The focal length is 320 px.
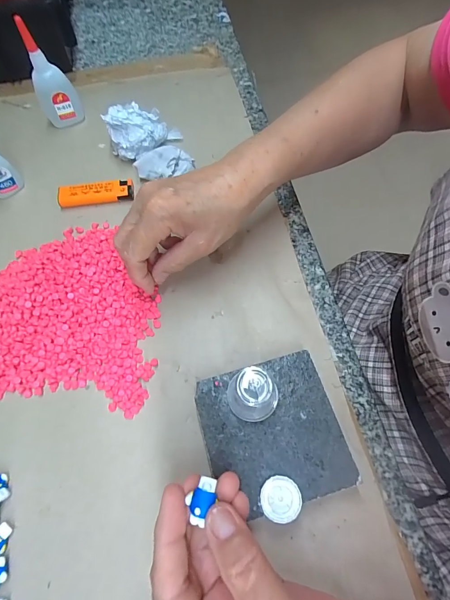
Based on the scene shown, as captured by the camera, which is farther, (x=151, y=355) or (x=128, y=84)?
(x=128, y=84)

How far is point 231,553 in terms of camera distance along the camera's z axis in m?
0.143

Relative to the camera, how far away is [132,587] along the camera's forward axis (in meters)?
0.213

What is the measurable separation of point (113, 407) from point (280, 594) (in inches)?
6.80

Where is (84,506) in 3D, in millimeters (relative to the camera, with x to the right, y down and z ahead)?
(-103, 152, 232)

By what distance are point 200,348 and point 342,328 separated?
132mm

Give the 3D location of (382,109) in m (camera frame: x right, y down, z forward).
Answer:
(0.143, -0.172, 0.287)

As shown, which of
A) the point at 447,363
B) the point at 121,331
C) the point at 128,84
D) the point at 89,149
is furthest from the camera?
the point at 128,84

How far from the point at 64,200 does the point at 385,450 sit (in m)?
0.391

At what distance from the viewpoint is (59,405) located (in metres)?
0.261

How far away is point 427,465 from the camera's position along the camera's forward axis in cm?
27.2

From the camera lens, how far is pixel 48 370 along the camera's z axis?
0.879 ft

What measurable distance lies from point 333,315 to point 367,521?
160mm

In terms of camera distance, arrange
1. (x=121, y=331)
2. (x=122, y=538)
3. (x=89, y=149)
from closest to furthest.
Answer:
(x=122, y=538)
(x=121, y=331)
(x=89, y=149)

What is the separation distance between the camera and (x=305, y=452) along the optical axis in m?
0.226

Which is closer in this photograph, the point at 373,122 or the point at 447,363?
the point at 447,363

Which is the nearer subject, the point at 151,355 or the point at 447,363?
the point at 447,363

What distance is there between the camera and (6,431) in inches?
10.04

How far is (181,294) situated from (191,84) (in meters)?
0.338

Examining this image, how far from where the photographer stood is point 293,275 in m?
0.312

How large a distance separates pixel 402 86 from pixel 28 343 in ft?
1.298

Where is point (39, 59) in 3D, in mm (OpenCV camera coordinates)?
(-211, -273, 359)

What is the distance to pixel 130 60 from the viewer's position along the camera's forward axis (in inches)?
19.99
